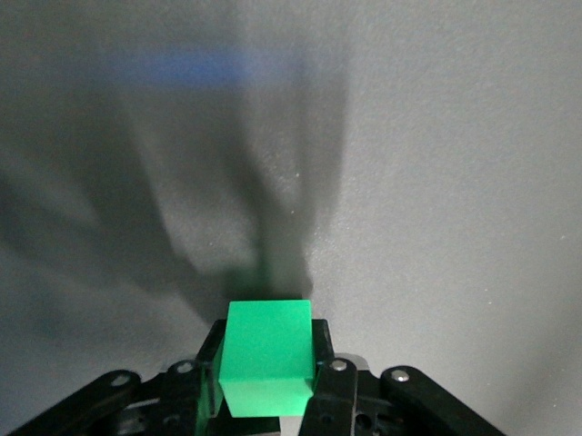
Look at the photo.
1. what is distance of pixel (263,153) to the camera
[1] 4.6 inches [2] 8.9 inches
1
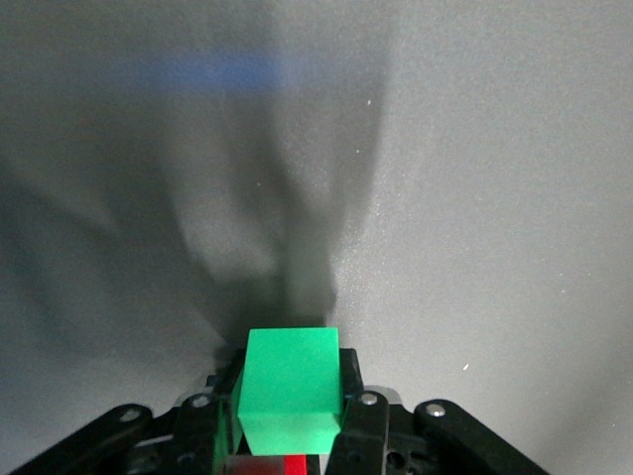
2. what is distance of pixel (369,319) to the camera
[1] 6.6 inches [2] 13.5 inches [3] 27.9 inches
1
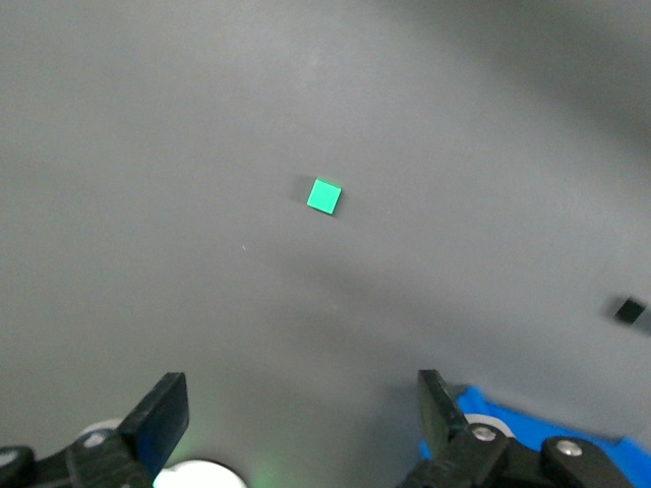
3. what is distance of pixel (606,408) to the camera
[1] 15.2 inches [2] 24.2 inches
2
